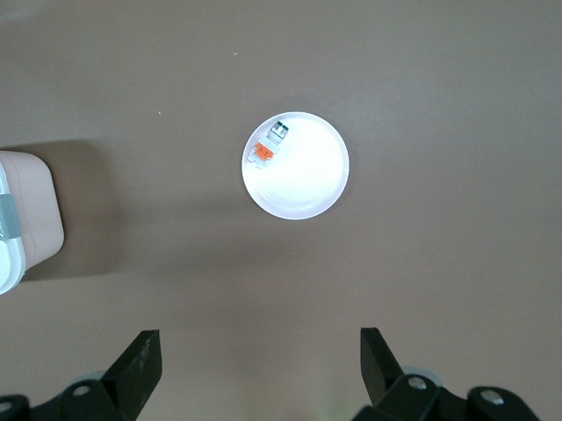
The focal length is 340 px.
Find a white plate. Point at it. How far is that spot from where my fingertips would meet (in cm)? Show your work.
Where the fingertips would meet: at (260, 335), depth ≈ 16.4 cm
White plate: at (303, 181), depth ≈ 59.9 cm
Ahead = object depth - fingertip depth = 59.9 - 16.4 = 43.5 cm
Right of the fingertips ≈ 4.7 cm
Down from the fingertips ≈ -11.2 cm
Total distance = √(ahead² + right² + down²) = √(43.5² + 4.7² + (-11.2)²) = 45.2 cm
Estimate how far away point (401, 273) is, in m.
0.623
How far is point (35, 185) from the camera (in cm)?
56.4
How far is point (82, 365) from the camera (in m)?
0.689
